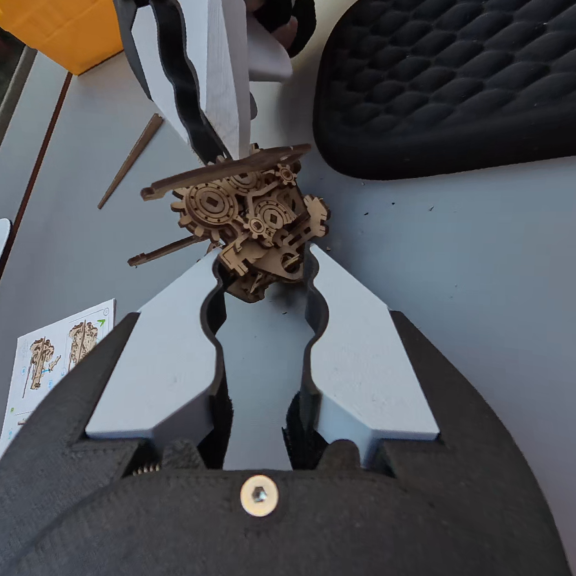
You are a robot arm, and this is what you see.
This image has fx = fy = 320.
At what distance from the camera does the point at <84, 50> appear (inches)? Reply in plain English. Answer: Around 14.1 inches.
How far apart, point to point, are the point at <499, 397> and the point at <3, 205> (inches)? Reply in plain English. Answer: I'd say 22.5 inches.
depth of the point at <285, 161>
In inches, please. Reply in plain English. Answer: 5.4 inches or so.
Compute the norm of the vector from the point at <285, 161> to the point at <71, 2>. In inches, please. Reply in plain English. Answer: They're about 14.3 inches apart.
